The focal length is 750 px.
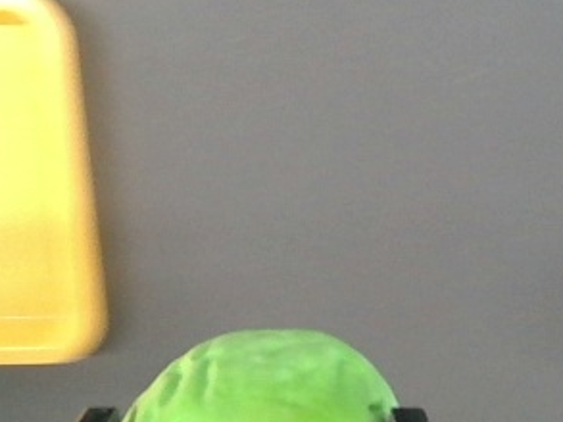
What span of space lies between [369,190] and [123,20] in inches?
8.08

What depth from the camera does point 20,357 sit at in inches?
21.42

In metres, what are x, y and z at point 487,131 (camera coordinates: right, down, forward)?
(0.142, -0.055, 0.510)

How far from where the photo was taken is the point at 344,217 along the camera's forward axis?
0.529m

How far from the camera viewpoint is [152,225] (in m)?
0.535

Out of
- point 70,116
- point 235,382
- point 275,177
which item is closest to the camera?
point 235,382

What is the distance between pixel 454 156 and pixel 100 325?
28.4 centimetres

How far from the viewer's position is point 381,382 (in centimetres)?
17.3

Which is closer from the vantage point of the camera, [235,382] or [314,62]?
[235,382]

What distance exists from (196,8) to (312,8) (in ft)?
0.253

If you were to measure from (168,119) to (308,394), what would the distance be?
385mm

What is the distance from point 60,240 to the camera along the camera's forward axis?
528mm

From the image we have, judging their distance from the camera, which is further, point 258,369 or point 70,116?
point 70,116

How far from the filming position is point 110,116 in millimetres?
516

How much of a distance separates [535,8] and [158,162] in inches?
10.87

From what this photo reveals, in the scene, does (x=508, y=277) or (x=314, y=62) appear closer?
(x=314, y=62)

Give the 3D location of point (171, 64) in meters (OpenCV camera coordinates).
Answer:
(-0.075, -0.100, 0.506)

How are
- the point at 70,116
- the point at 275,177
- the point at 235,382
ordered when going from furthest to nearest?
the point at 275,177 → the point at 70,116 → the point at 235,382

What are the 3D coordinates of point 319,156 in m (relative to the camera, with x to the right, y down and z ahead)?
(0.027, -0.038, 0.518)

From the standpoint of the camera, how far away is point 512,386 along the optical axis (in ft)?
1.832

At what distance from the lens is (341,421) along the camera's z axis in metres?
0.148

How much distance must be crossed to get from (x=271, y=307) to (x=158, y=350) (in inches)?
3.61

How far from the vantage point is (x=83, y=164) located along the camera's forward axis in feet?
1.720
